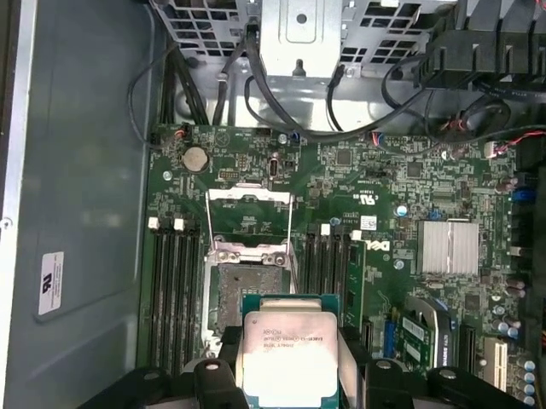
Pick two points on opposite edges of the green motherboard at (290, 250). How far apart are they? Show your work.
Actual size ~ 29.8 cm
Edge pixels: (144, 249), (507, 253)
Size in pixels = sqrt((507 - 144)**2 + (253 - 249)**2) = 363 px
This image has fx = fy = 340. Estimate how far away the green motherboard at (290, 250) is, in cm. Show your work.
Distance from the camera = focal length * actual size / size in pixels = 340 * 29.8 / 363 = 27.9 cm
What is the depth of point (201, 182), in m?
0.282
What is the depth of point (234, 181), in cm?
28.2
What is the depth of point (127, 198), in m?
0.254
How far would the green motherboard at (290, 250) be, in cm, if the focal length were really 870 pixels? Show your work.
Distance from the camera = focal length * actual size / size in pixels = 870 * 29.8 / 363 = 71.4 cm
